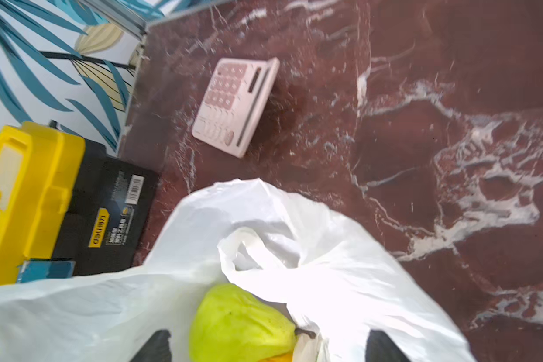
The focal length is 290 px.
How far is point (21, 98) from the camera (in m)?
0.518
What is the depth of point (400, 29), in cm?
31.6
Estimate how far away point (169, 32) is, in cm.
56.7
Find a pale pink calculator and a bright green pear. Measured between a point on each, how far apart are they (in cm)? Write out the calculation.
Pale pink calculator: at (235, 105), depth ~ 39.2 cm
Bright green pear: at (239, 330), depth ~ 21.1 cm
Offset in the image plane ~ 19.3 cm
Depth offset = 39.2 - 21.1 = 18.1 cm
Straight-line distance = sqrt(offset in the image plane**2 + depth offset**2) = sqrt(19.3**2 + 18.1**2) = 26.5 cm
